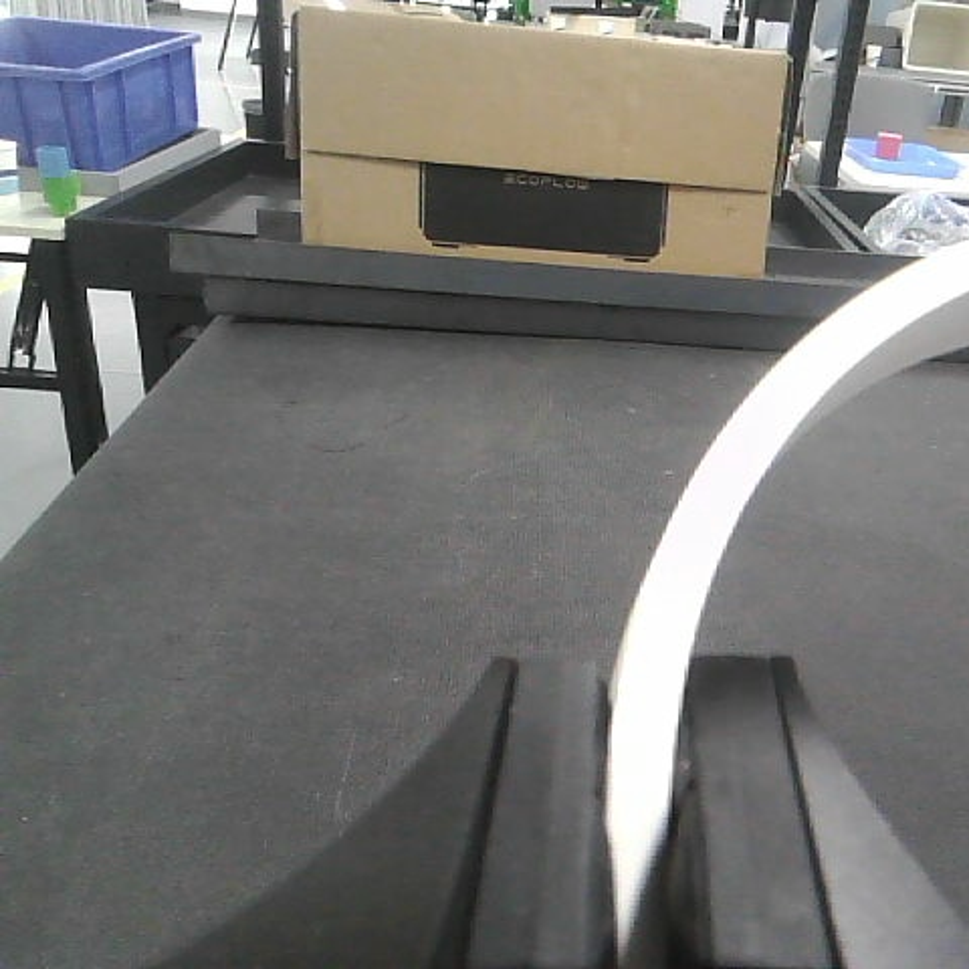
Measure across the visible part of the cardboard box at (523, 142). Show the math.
True size ≈ 46.0 cm
Endpoints: (300, 123), (776, 164)
Apparent size = √((776 - 300)² + (164 - 123)²) = 478 px
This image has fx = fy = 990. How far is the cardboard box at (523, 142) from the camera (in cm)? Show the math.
Distance = focal length · true size / apparent size = 990 · 46.0 / 478 = 95.3 cm
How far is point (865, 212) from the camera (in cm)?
191.5
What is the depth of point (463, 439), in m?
0.807
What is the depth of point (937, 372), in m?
1.033
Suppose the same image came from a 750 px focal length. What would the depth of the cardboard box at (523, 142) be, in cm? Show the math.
Distance = focal length · true size / apparent size = 750 · 46.0 / 478 = 72.2 cm
